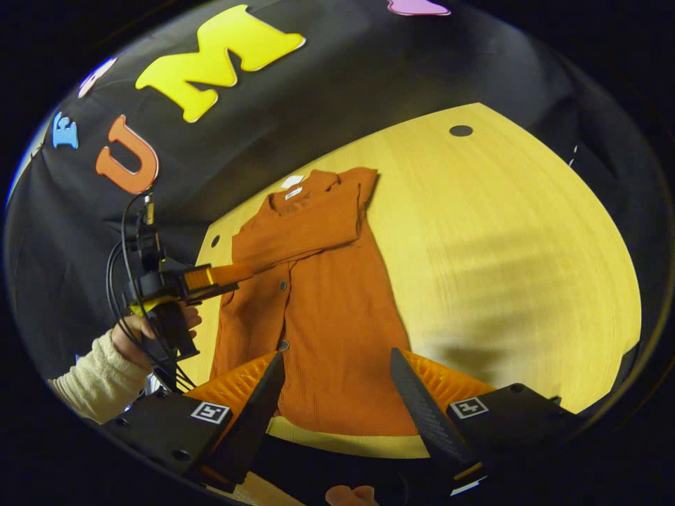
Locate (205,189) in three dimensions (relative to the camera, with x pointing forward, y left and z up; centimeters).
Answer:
(63.5, 43.9, 24.4)

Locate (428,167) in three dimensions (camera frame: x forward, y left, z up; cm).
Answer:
(37.4, -17.1, 18.4)

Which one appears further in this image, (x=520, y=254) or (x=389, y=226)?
(x=389, y=226)

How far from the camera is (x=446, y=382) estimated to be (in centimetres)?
8.8

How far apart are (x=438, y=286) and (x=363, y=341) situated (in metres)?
0.127

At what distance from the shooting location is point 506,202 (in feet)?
0.834

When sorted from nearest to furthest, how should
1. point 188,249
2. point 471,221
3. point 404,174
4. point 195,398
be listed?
point 195,398 < point 471,221 < point 404,174 < point 188,249

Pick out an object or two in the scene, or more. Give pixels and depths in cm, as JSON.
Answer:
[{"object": "folded sleeve", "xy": [306, 228], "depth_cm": 43.6}]

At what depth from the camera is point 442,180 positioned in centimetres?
34.1

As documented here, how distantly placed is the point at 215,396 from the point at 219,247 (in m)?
0.715

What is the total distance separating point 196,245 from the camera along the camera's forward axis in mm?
885

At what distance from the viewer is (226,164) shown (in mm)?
557

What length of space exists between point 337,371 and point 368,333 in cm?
7.5

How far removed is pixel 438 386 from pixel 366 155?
1.749 feet

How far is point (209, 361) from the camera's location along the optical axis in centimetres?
43.1

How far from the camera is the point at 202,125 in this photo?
1.334ft

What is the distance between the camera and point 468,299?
23.3cm

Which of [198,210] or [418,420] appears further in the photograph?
[198,210]
